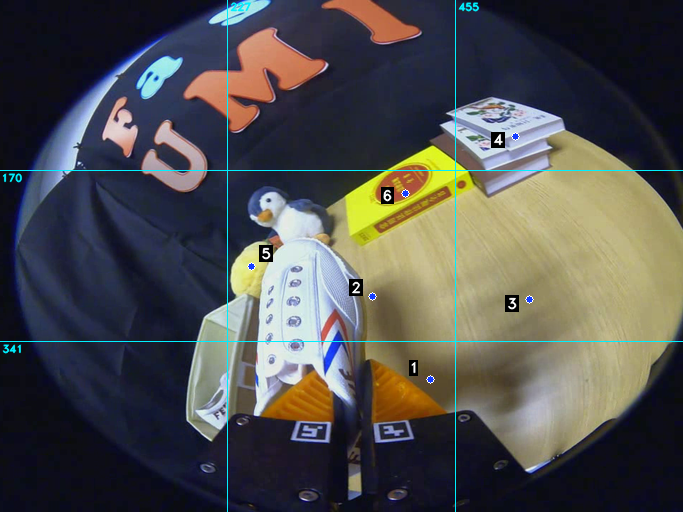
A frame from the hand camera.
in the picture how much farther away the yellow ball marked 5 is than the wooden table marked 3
34.8 cm

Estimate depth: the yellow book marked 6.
41.3 cm

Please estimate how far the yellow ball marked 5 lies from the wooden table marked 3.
56.3 cm

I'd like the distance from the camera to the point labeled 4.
23.6 cm

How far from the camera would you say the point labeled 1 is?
22.7 cm

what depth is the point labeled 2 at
37.1 cm

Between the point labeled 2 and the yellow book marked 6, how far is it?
22.6 cm

